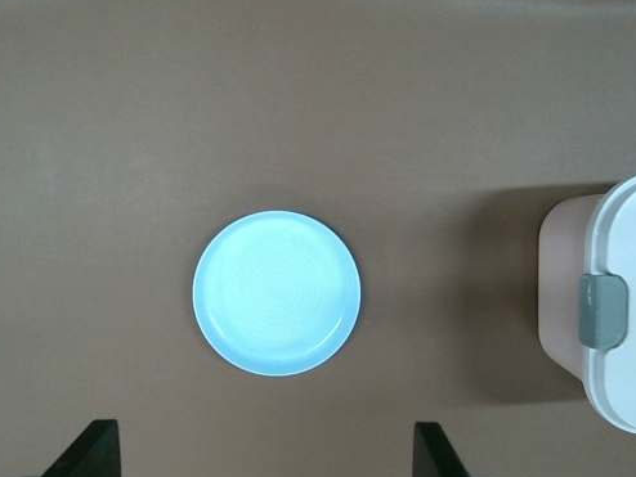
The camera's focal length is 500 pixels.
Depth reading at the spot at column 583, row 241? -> ~45.6 cm.
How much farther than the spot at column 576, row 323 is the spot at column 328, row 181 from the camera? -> ~8.5 cm.
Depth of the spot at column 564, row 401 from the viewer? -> ~60.4 cm.
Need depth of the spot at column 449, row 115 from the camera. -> ~56.8 cm.
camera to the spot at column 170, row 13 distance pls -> ~53.7 cm.
